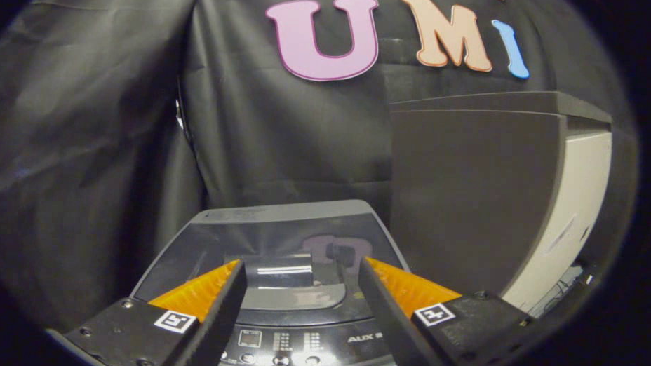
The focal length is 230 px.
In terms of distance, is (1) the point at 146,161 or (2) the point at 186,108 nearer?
(1) the point at 146,161

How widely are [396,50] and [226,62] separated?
44.1 cm

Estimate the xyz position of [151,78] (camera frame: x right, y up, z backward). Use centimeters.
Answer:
(-39.1, 26.8, -35.5)

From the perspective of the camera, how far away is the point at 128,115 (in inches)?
12.78

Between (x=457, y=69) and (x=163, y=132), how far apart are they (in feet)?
2.655

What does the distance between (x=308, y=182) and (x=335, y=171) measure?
8.1 centimetres

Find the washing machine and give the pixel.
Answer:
(278, 238)

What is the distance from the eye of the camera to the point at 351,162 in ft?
1.941

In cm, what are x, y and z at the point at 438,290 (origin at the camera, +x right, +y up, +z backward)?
(6.0, -6.5, -9.7)

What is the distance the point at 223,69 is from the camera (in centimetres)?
47.9

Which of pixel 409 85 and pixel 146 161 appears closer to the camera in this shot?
pixel 146 161

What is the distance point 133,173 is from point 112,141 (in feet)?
0.319

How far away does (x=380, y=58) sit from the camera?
1.593 ft

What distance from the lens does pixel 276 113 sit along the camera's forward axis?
21.22 inches

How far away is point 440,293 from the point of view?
9.4 cm

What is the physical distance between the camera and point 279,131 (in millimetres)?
557

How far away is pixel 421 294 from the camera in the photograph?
9.7 cm
